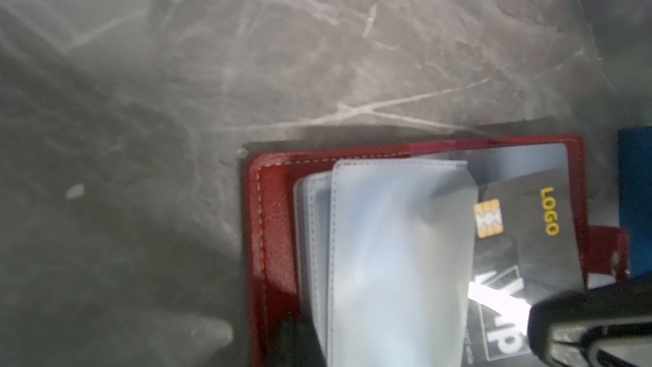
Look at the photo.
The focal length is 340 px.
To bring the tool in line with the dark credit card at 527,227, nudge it right.
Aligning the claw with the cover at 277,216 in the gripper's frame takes 0.5 cm to the left and 3.0 cm up.
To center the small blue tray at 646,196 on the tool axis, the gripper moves 20.2 cm to the right and 2.3 cm down.
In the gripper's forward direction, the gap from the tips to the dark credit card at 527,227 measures 3.7 cm.
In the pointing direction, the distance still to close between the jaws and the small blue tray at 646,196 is 9.5 cm.
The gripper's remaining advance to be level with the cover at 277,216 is 1.3 cm.
